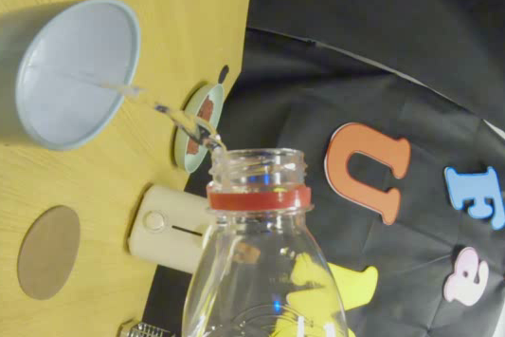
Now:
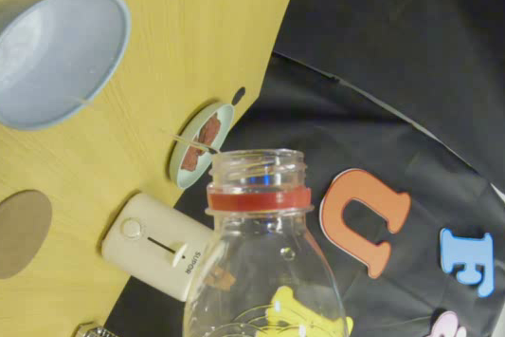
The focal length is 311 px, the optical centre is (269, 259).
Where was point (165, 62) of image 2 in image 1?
[150, 56]
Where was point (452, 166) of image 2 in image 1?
[443, 108]
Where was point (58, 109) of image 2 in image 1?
[90, 124]
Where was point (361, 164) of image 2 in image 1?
[355, 118]
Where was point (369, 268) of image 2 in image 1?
[383, 215]
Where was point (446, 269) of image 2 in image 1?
[457, 206]
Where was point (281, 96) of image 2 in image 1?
[264, 66]
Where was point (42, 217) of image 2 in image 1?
[71, 230]
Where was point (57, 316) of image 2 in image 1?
[99, 322]
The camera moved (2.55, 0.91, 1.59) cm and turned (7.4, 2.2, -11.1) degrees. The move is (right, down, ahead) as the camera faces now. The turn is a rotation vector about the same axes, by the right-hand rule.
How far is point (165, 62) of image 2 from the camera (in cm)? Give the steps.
Match in image 1: (150, 56)
Lens distortion: too large to triangulate
Estimated depth ≈ 27.9 cm
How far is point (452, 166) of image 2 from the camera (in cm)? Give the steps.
Match in image 1: (443, 108)
Lens distortion: too large to triangulate
Estimated depth ≈ 103.0 cm
